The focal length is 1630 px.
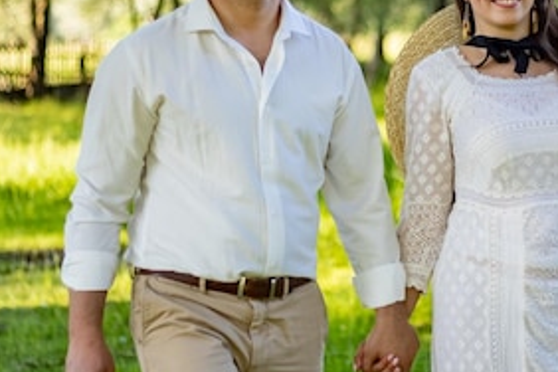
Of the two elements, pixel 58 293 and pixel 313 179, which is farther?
pixel 58 293

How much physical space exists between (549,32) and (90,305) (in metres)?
1.35

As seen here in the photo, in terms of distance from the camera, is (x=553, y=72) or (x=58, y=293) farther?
(x=58, y=293)

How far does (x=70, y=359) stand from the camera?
3.83m

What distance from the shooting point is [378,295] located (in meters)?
4.10

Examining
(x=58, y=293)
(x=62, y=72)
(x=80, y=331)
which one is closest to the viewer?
(x=80, y=331)

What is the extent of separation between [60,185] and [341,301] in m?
5.23

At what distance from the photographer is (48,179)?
555 inches

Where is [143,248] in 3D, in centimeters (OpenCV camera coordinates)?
(-32, 15, 393)

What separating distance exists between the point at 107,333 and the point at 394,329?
5032mm

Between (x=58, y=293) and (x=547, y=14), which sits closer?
(x=547, y=14)

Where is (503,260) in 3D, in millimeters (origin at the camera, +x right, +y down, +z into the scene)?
(549, 182, 3961)

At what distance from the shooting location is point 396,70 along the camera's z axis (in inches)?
175

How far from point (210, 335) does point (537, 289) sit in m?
0.80

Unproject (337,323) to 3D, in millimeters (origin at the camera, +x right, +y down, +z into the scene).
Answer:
(315, 740, 8802)

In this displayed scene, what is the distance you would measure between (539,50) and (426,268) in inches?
24.7

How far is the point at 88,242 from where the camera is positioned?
3894mm

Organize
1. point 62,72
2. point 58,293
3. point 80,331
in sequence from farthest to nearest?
1. point 62,72
2. point 58,293
3. point 80,331

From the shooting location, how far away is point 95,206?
3920mm

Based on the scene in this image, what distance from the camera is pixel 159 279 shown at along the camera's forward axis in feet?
12.7

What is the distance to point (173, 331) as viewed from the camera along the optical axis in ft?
12.5

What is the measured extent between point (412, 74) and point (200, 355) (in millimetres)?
954

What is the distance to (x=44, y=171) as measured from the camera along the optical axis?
47.1 ft
